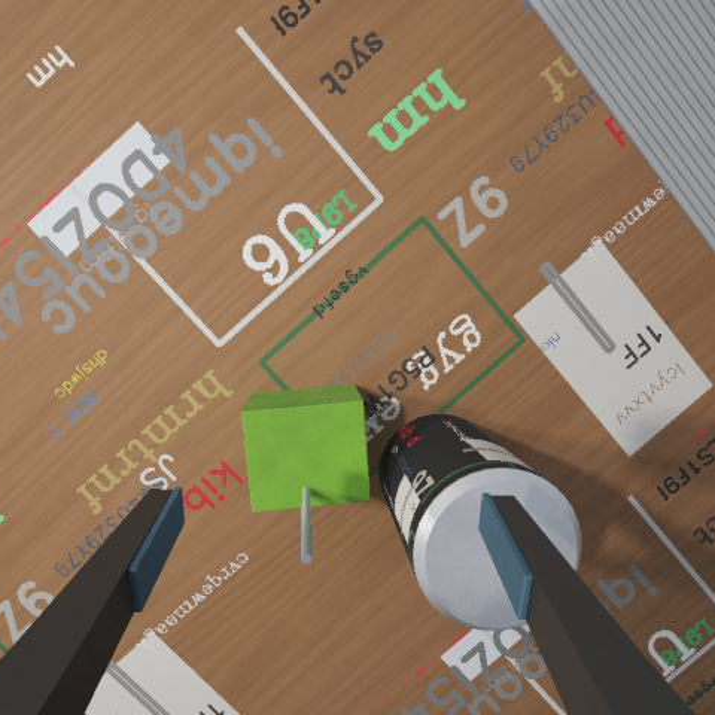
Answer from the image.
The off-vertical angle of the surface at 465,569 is 90 deg.
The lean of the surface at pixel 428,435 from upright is 0 deg.
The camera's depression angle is 81 deg.
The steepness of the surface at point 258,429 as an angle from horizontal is 0 deg.
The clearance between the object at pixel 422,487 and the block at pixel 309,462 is 0.011 metres.
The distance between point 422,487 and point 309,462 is 0.063 metres.
